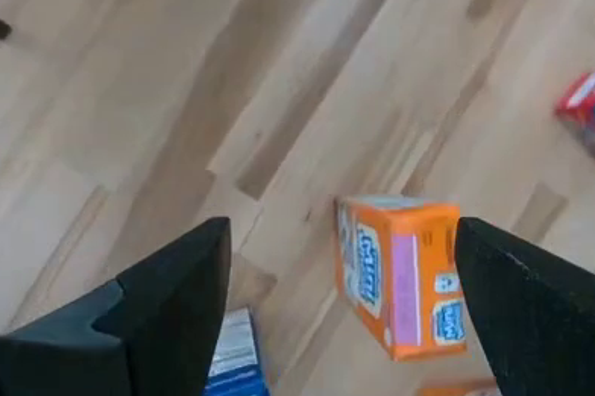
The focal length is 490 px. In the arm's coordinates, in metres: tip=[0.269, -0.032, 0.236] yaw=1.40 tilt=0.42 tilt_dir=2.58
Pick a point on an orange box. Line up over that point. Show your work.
Orange box: pixel (401, 275)
Where the gripper would land: (263, 195)
Offset right in the image ≈ 0.059 m
Offset up in the image ≈ -0.036 m
Image right, in the arm's axes = (cos(yaw), sin(yaw)) = (cos(1.40), sin(1.40)) = (0.170, 0.985)
Image up, in the arm's axes = (-sin(yaw), cos(yaw)) = (-0.985, 0.170)
Move = offset right × image right + offset up × image up = 0.059 × (0.170, 0.985) + (-0.036) × (-0.985, 0.170) = (0.045, 0.052) m
Target = tip + move = (0.269, -0.032) + (0.045, 0.052) = (0.314, 0.020) m
Distance to move = √(0.045² + 0.052²) = 0.069 m
Lined up to begin with (within 0.02 m)? 0.069 ≥ 0.02, so no
